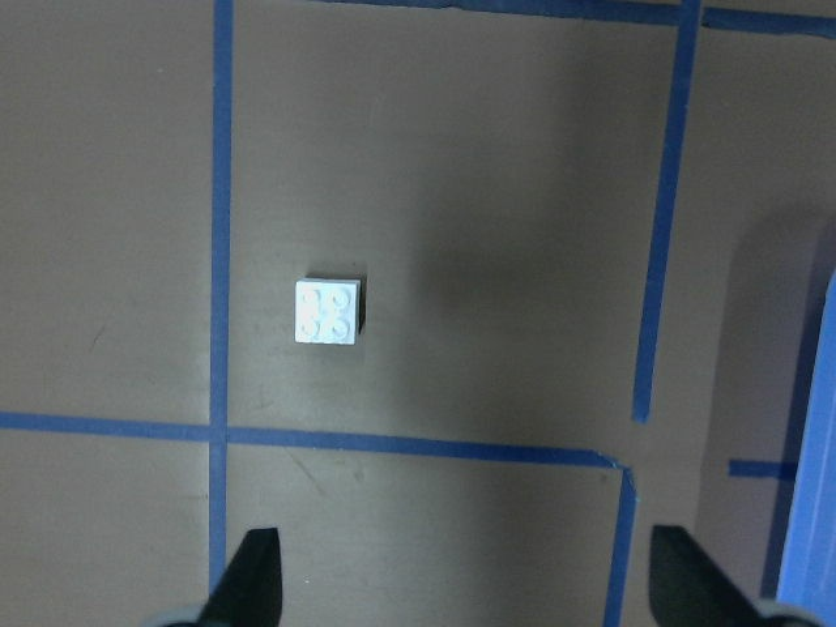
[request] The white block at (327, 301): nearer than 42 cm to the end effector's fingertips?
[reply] yep
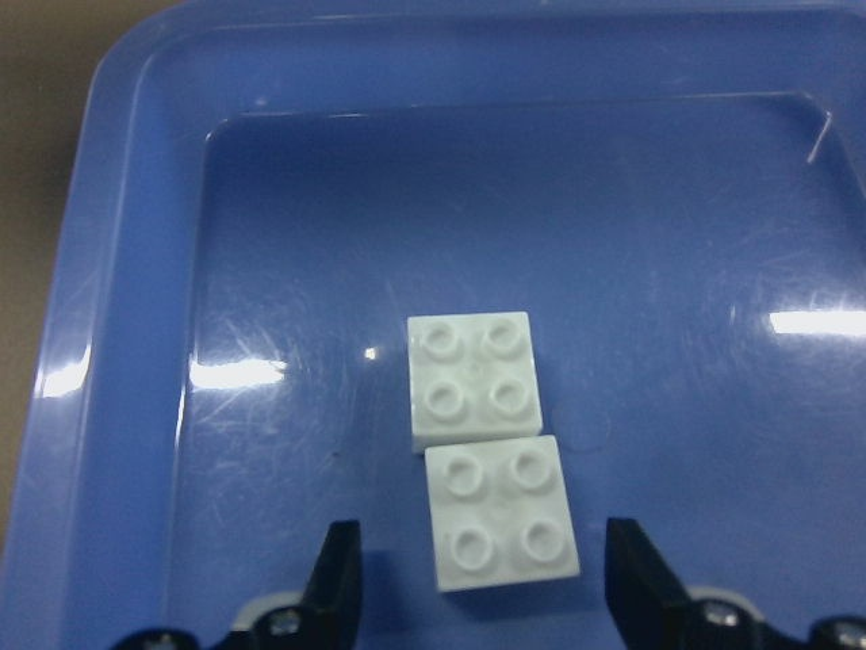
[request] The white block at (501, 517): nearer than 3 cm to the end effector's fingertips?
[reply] yep
